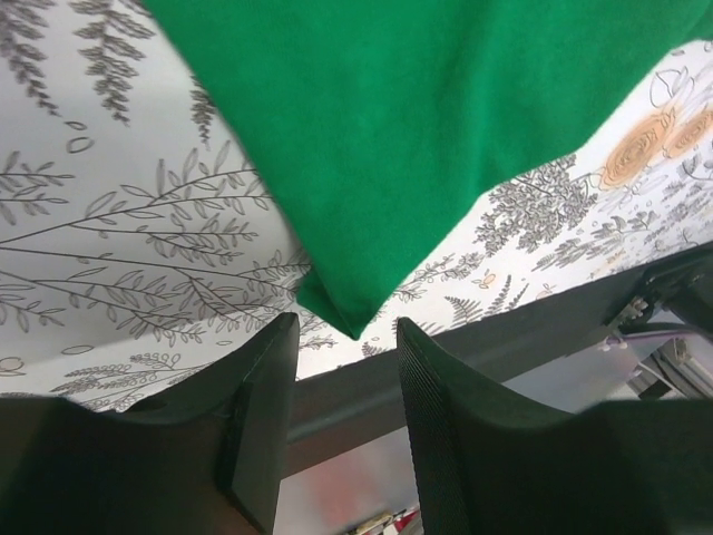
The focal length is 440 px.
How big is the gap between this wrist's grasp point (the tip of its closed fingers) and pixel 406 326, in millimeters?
27

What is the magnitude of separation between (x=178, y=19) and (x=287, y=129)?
34 mm

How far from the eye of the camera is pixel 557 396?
0.569 metres

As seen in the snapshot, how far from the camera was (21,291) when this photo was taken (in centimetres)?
10.8

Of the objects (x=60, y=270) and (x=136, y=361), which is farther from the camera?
(x=136, y=361)

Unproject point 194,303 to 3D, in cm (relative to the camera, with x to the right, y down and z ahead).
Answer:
(-4.9, 1.0, 14.0)

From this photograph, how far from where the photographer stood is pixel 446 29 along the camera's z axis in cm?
10.6

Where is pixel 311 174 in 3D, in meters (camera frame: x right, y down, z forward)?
(-0.010, -0.027, 0.120)

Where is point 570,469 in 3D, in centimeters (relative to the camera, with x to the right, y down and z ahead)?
(1.9, 1.7, 3.7)

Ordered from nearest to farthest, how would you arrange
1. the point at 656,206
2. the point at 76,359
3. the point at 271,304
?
1. the point at 76,359
2. the point at 271,304
3. the point at 656,206

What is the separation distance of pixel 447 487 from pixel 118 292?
101 mm

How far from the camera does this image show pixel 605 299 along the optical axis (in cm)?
35.6

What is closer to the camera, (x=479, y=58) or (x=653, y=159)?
(x=479, y=58)

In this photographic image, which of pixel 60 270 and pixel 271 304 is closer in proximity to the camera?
pixel 60 270

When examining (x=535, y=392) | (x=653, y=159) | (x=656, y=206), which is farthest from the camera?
(x=535, y=392)

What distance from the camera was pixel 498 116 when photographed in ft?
0.408

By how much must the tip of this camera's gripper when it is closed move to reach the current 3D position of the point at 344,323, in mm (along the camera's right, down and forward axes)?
(0, 1, 11)

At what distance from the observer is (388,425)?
31.8 cm

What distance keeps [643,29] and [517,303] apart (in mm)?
181

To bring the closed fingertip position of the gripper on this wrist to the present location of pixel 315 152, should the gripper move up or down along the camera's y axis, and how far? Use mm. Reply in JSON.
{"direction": "up", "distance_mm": 50}

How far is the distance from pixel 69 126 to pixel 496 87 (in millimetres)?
103

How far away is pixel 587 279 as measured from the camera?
0.300 m

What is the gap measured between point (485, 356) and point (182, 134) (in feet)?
0.886

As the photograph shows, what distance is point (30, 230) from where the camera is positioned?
3.89 inches

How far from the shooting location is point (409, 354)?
11.1 cm

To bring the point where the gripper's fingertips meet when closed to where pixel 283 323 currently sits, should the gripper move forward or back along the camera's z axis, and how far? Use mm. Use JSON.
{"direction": "back", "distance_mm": 18}

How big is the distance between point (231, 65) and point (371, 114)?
0.038 m
